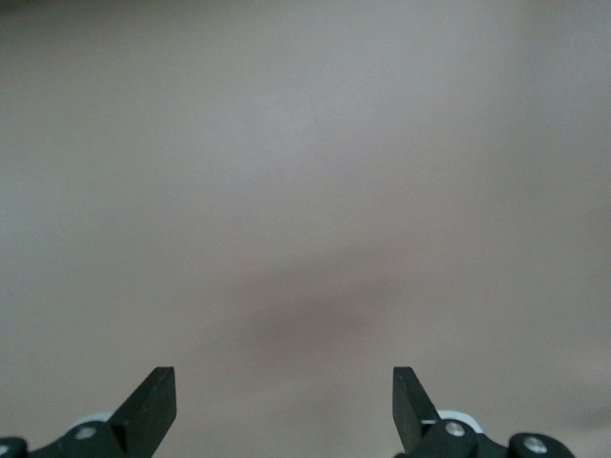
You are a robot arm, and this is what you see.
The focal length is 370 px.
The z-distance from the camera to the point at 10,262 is 60.4 cm.
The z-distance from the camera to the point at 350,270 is 61.2 cm.
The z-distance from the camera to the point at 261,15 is 55.8 cm.
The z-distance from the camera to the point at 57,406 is 63.8 cm.
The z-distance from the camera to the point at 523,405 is 64.7 cm.
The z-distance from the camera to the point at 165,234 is 60.0 cm.
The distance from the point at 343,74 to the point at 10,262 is 62.0 cm.
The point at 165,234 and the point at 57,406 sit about 36.5 cm from each other.
